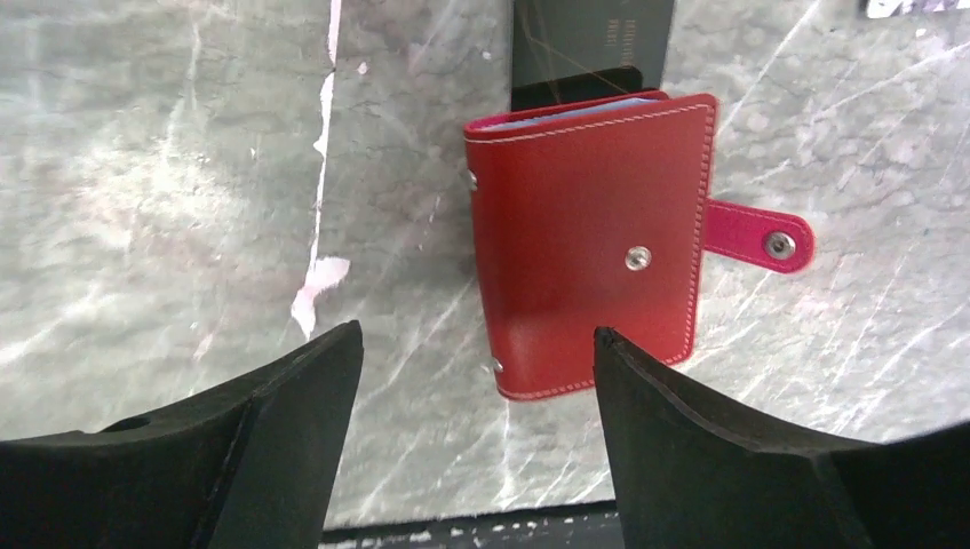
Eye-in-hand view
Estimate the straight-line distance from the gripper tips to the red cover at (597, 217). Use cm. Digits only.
5.3
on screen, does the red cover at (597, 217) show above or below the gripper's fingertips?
above
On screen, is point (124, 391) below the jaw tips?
yes
